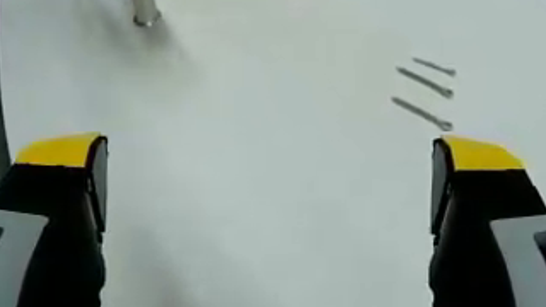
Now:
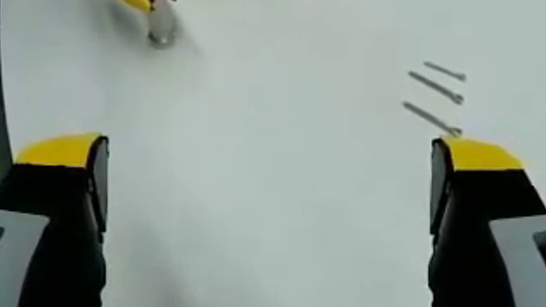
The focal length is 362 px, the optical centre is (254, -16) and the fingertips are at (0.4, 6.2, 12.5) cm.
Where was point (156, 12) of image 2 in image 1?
out of view
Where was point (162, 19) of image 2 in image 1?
out of view
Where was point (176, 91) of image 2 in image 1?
[170, 91]
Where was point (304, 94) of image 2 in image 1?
[294, 92]
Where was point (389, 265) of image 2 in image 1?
[387, 265]
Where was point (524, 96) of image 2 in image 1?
[515, 91]
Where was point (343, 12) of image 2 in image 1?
[333, 13]
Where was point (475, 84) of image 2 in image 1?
[465, 81]
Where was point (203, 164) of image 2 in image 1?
[198, 162]
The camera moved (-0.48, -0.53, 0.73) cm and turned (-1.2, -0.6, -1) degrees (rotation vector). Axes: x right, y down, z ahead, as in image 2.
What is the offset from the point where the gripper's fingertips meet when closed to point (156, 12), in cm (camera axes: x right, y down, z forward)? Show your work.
Same point in image 1: out of view, so can't triangulate
Depth ≈ 29.9 cm
Right of the camera ≈ -8.4 cm
Down from the camera ≈ 2.4 cm
From the fingertips = (right, down, depth) − fingertips = (-8.4, 2.4, 29.9) − (0.4, 6.2, 12.5) = (-8.8, -3.8, 17.4) cm
Between the fingers? no
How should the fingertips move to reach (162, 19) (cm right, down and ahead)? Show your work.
Same point in image 1: out of view, so can't triangulate
Depth ≈ 30.8 cm
Right of the camera ≈ -8.0 cm
Down from the camera ≈ 3.0 cm
From the fingertips = (right, down, depth) − fingertips = (-8.0, 3.0, 30.8) − (0.4, 6.2, 12.5) = (-8.4, -3.2, 18.3) cm
Between the fingers? no
